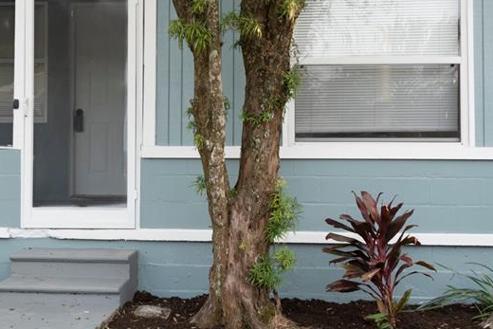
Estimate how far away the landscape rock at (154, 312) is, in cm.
609.0
